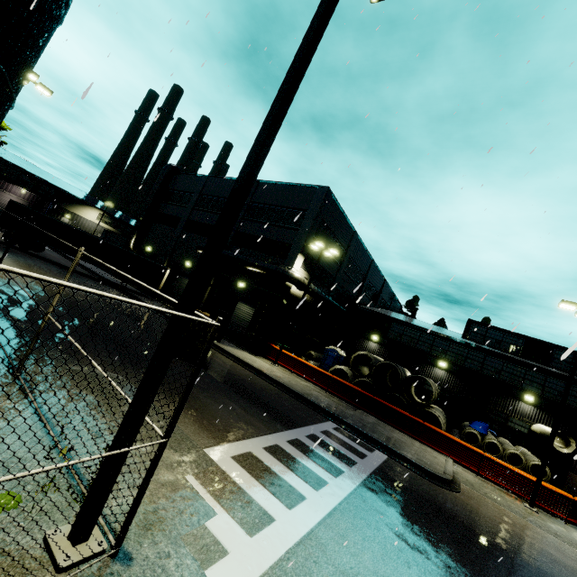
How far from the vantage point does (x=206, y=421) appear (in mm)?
8383

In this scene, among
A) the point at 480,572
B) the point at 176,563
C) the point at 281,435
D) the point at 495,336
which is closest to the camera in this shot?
the point at 176,563

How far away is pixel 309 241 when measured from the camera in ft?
79.5

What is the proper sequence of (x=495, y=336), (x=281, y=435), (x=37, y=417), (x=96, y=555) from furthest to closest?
(x=495, y=336) → (x=281, y=435) → (x=37, y=417) → (x=96, y=555)

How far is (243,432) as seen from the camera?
28.7 ft

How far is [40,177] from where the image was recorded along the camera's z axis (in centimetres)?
4516

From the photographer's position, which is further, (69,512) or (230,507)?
(230,507)

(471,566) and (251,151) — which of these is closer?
(251,151)

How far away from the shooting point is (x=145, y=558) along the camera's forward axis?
369 centimetres

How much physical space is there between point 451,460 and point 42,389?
1797 centimetres

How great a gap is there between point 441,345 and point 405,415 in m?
10.7

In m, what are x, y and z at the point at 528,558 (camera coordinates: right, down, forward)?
(7.12, 8.00, 8.55)

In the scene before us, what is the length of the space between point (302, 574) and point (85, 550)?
10.6ft

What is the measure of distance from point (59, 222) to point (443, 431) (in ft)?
109

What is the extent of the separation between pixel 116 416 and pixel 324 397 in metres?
13.0

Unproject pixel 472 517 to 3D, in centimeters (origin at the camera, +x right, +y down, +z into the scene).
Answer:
(623, 775, 974)

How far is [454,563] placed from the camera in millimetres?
6711

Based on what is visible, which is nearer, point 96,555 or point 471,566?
point 96,555

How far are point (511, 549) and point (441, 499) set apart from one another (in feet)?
6.64

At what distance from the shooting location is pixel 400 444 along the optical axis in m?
14.2

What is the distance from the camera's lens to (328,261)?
1114 inches

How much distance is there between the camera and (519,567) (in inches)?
307

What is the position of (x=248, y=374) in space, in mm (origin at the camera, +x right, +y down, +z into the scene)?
(-2240, 4808, 16109)
